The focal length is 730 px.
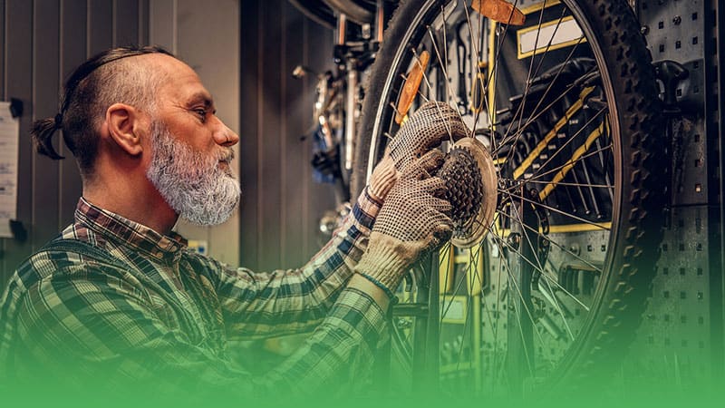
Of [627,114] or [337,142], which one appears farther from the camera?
[337,142]

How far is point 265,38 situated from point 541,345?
2.18 meters

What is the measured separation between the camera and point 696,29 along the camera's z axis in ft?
4.26

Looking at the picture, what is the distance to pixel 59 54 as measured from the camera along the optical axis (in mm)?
2711

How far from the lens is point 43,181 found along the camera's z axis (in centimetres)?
268

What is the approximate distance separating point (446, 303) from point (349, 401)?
1205mm

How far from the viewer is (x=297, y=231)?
3.53 m

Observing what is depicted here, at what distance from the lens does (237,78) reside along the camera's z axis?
10.7 ft

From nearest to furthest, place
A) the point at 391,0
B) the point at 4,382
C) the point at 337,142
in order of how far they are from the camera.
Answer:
the point at 4,382 < the point at 391,0 < the point at 337,142

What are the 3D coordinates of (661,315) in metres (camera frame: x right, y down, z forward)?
(0.56, 0.21, 1.37)

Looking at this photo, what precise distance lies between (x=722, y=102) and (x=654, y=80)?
21 centimetres

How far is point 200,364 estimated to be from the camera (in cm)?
101

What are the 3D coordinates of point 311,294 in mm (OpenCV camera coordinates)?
(-102, 180, 1457)

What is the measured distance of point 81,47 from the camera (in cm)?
276

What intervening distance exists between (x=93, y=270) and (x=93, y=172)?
0.25 metres

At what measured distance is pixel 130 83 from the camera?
123cm

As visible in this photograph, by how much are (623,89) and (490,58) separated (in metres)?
0.86

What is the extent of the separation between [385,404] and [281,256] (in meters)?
2.40

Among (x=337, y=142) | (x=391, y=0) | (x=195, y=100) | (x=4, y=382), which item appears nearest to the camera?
(x=4, y=382)

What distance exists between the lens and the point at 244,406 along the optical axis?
1.00 meters

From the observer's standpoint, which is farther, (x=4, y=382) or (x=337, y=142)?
(x=337, y=142)

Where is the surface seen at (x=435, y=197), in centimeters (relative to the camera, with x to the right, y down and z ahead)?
(12, -1, 121)

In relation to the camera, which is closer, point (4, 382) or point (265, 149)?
point (4, 382)
